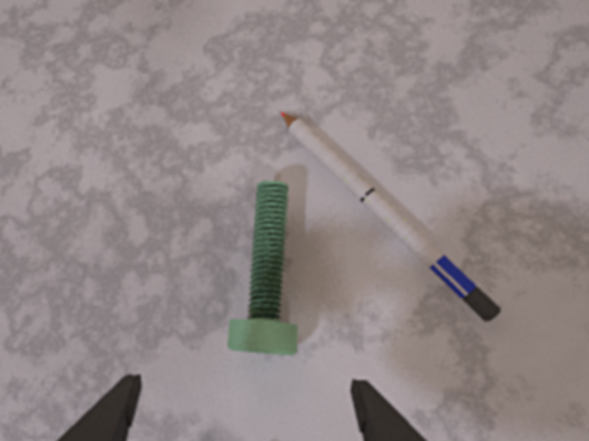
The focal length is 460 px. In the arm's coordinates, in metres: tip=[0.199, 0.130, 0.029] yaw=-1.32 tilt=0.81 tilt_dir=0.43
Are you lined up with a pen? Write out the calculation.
Pen: at (395, 220)
Where the gripper would land if lowered vertically: (277, 371)
Gap right in the picture ~ 0.054 m
Gap up in the picture ~ 0.068 m
Picture right, in the arm's axes = (cos(yaw), sin(yaw)) = (cos(-1.32), sin(-1.32)) = (0.248, -0.969)
Picture up, in the arm's axes = (-sin(yaw), cos(yaw)) = (0.969, 0.248)
Move = gap right * picture right + gap up * picture up = 0.054 * (0.248, -0.969) + 0.068 * (0.969, 0.248) = (0.079, -0.035) m
Goal = tip + move = (0.199, 0.130) + (0.079, -0.035) = (0.278, 0.095) m
Distance to move = sqrt(0.079**2 + (-0.035)**2) = 0.086 m
Lined up (within 0.02 m)? 0.086 >= 0.02, so no
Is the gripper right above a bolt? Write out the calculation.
Bolt: at (266, 280)
Where the gripper would land if lowered vertically: (277, 371)
Gap right in the picture ~ -0.003 m
Gap up in the picture ~ 0.038 m
Picture right, in the arm's axes = (cos(yaw), sin(yaw)) = (cos(-1.32), sin(-1.32)) = (0.248, -0.969)
Picture up, in the arm's axes = (-sin(yaw), cos(yaw)) = (0.969, 0.248)
Move = gap right * picture right + gap up * picture up = -0.003 * (0.248, -0.969) + 0.038 * (0.969, 0.248) = (0.036, 0.012) m
Goal = tip + move = (0.199, 0.130) + (0.036, 0.012) = (0.235, 0.142) m
Distance to move = sqrt(0.036**2 + 0.012**2) = 0.038 m
Lined up (within 0.02 m)? 0.038 >= 0.02, so no
